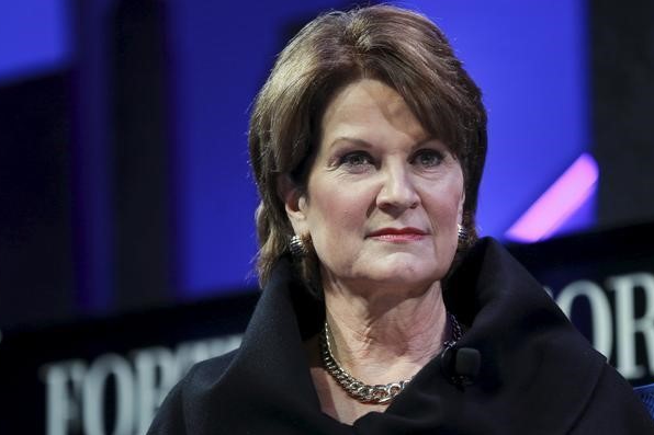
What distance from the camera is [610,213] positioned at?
23.6 feet

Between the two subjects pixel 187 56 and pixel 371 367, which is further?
pixel 187 56

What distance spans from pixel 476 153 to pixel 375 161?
0.28 meters

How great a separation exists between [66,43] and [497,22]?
2315 mm

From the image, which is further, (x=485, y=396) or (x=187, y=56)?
(x=187, y=56)

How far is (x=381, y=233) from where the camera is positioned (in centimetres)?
427

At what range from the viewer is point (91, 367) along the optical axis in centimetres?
753

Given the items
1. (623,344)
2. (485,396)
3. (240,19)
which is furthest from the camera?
(240,19)

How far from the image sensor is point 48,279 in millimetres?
9434

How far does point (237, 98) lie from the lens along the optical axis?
29.7 feet

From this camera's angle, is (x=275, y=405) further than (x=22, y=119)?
No

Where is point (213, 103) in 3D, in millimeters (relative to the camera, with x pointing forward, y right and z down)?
(9087, -347, -349)

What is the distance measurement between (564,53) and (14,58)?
109 inches

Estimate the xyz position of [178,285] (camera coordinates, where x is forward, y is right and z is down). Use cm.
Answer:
(921, -46, 21)

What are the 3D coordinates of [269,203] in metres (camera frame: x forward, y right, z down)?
(4.73, -0.09, -0.02)

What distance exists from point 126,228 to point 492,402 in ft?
16.8

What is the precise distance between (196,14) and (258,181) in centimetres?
453

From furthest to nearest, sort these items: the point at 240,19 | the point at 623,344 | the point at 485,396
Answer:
the point at 240,19 > the point at 623,344 > the point at 485,396

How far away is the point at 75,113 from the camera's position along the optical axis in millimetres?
9507

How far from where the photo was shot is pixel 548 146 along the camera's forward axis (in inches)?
288

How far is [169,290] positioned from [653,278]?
3.55 meters

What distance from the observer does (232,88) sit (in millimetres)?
9047

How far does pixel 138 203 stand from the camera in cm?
930
